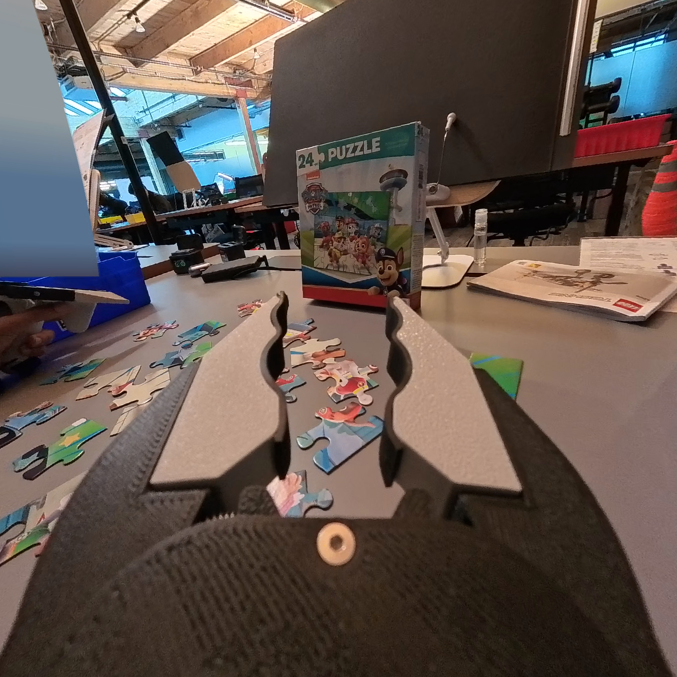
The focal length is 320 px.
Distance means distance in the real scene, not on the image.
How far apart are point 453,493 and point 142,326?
23.04 inches

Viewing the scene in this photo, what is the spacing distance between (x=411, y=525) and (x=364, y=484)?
164mm

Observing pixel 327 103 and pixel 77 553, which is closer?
pixel 77 553

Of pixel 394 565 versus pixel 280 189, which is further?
pixel 280 189

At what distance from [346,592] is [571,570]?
37mm

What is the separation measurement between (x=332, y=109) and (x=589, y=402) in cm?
50.7

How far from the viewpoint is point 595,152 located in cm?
129.1

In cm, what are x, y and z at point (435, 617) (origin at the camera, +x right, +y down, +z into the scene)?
(1.3, 3.7, 4.4)

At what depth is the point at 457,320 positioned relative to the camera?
1.228 ft

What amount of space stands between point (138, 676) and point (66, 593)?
0.019 meters

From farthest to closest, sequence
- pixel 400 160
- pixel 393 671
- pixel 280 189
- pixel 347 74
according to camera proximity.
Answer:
pixel 280 189, pixel 347 74, pixel 400 160, pixel 393 671

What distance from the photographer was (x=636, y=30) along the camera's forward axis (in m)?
4.330

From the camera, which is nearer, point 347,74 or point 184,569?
point 184,569

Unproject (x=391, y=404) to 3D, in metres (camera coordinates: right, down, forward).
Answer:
(0.014, 0.017, 0.083)

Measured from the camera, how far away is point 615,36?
4.371 meters

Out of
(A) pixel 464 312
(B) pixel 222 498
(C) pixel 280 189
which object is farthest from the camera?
(C) pixel 280 189

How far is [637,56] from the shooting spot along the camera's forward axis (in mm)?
4450

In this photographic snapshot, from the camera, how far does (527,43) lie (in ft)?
1.076

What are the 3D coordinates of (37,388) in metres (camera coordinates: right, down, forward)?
(-0.369, 0.060, 0.391)

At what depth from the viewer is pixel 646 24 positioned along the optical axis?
4.291m

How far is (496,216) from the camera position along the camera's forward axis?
1.847 meters

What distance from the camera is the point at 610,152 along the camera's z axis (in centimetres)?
125.9
